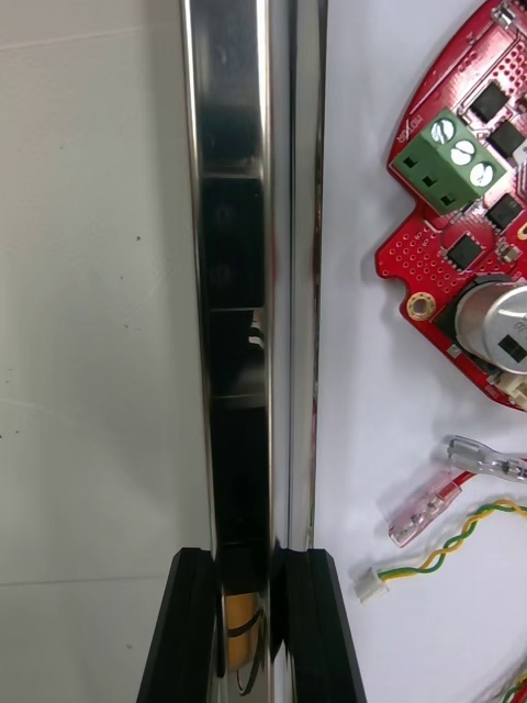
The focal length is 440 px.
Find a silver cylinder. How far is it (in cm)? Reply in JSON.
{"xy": [494, 323], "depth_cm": 7.2}
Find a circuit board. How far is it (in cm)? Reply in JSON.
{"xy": [456, 227], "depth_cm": 8.5}
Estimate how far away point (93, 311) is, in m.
0.095
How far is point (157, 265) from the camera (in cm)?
9.2
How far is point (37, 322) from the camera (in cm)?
9.6
